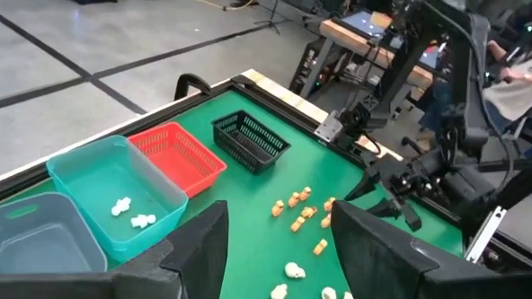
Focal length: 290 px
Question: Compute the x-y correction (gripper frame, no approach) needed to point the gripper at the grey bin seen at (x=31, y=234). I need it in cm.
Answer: 31.5 cm to the left; 17.0 cm down.

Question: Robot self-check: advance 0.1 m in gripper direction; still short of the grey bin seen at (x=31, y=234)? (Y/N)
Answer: Y.

